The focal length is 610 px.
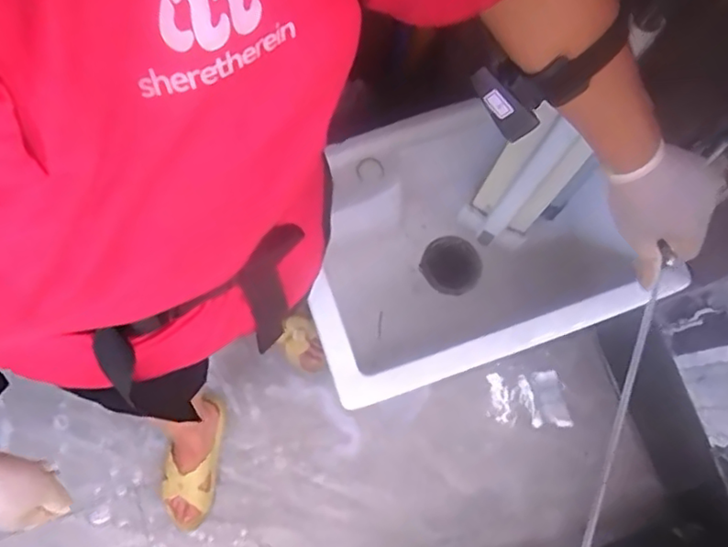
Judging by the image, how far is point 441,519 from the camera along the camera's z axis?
1.17m

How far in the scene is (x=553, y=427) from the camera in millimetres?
1205

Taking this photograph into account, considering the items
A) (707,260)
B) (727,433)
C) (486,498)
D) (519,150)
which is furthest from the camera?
(486,498)

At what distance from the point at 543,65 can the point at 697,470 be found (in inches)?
36.16

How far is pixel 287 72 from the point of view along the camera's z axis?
259mm

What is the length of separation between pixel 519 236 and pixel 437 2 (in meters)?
0.75

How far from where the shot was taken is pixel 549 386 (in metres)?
1.24

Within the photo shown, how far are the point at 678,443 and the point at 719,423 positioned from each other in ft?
0.29

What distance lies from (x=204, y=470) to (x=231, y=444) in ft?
0.25

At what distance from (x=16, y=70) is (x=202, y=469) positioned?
1.04m

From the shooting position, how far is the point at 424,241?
3.542 ft

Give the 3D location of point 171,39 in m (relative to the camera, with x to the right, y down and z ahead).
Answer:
(-0.070, -0.086, 0.222)

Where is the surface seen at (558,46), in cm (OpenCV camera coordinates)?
(13.0, -15.2, 40.6)

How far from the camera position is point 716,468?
100.5 centimetres

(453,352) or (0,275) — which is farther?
(453,352)

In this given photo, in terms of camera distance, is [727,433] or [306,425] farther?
[306,425]

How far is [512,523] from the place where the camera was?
3.746 feet

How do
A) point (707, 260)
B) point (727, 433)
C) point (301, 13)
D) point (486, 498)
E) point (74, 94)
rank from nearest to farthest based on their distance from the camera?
point (74, 94), point (301, 13), point (707, 260), point (727, 433), point (486, 498)

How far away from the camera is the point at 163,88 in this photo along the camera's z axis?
0.23 meters

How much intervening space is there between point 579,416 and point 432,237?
0.48 m

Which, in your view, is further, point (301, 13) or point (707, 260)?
point (707, 260)

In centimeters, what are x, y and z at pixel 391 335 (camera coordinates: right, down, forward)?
(4.9, 10.8, 106.2)

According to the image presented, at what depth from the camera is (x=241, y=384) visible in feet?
3.98
